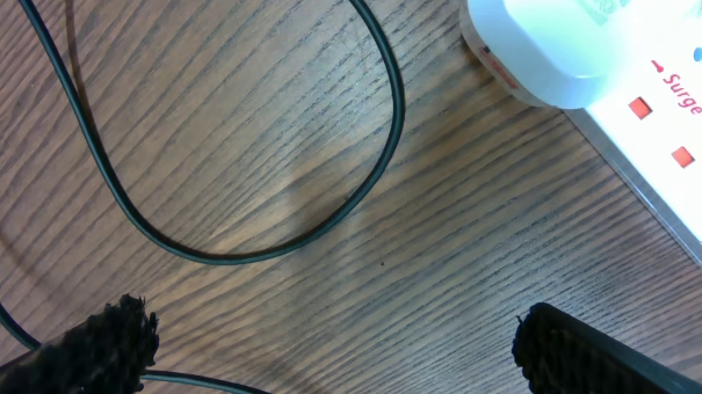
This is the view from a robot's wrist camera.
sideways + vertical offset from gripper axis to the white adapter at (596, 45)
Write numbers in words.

six centimetres right and six centimetres up

